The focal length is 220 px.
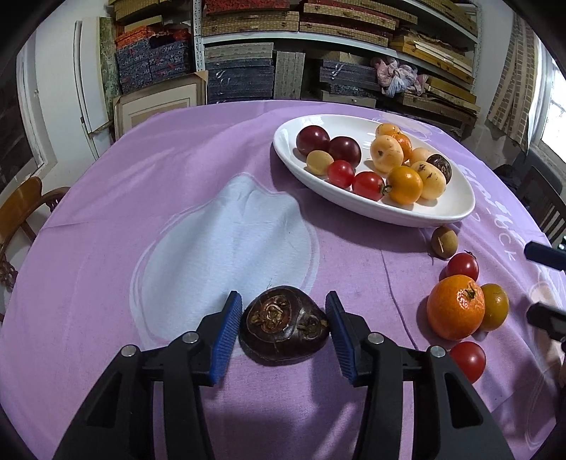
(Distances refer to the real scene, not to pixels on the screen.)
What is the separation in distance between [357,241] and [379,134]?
200mm

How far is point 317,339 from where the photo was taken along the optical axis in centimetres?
10.0

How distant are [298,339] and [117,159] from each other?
0.423 meters

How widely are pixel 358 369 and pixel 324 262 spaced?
0.100m

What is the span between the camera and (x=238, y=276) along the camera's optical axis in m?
0.146

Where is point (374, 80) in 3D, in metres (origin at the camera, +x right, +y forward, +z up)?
(0.555, 0.983, 0.983)

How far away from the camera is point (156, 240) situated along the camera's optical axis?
0.553 feet

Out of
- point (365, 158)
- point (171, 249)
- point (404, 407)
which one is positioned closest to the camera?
point (404, 407)

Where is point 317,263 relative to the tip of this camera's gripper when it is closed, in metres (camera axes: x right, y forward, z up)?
(0.024, 0.029, 0.019)

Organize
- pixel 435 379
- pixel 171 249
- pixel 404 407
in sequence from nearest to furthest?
pixel 435 379
pixel 404 407
pixel 171 249

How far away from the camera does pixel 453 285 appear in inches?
4.22

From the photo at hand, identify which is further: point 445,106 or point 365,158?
point 445,106

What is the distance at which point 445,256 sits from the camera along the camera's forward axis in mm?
156

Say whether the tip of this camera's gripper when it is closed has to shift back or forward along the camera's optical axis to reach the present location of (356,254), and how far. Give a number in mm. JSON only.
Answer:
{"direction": "forward", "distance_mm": 35}

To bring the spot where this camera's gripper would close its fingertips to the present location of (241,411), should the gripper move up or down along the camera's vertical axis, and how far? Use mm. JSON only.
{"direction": "down", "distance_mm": 58}

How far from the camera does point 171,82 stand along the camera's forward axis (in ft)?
2.862

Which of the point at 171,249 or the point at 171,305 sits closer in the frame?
the point at 171,305

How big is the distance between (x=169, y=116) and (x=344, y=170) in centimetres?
52.3

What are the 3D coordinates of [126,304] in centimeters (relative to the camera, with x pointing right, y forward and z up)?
(-11.9, 12.7, -4.8)

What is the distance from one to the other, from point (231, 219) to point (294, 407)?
140mm

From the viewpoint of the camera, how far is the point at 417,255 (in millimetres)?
164

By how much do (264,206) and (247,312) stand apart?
10.4 cm

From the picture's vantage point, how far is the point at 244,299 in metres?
0.136

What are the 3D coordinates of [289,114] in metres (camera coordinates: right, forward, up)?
(0.010, 0.372, 0.245)

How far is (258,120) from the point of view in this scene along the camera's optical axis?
33.4cm

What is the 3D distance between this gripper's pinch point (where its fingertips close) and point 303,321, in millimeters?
31

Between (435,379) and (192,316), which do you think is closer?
(435,379)
